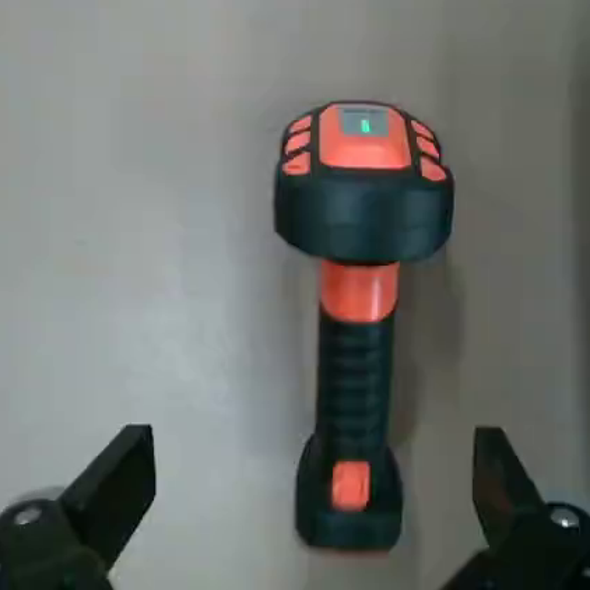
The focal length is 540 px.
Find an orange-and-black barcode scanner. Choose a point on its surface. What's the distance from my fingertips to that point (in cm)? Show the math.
Where the fingertips would meet: at (317, 438), depth ~ 15.6 cm
Orange-and-black barcode scanner: at (364, 181), depth ~ 18.5 cm
Forward = object depth - fingertip depth = 18.5 - 15.6 = 2.9 cm
Right of the fingertips ~ 1.4 cm
Down from the fingertips ~ -7.8 cm
Total distance = sqrt(forward**2 + right**2 + down**2) = sqrt(2.9**2 + 1.4**2 + (-7.8)**2) = 8.4 cm
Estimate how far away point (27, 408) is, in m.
0.287
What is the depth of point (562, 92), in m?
0.273
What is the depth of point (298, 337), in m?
0.285
